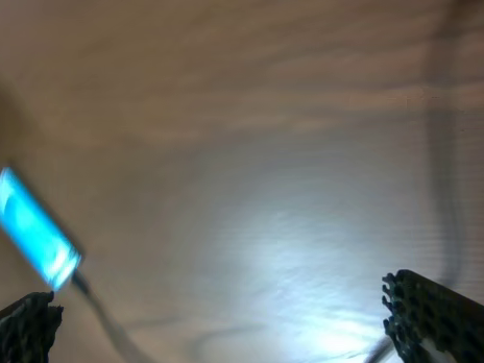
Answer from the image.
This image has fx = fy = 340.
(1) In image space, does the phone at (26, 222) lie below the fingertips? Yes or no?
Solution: no
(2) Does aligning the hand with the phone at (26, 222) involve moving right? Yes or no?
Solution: no
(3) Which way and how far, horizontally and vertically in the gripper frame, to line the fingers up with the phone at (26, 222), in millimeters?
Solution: left 218 / down 136
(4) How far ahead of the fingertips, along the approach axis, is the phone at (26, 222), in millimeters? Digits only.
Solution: 275
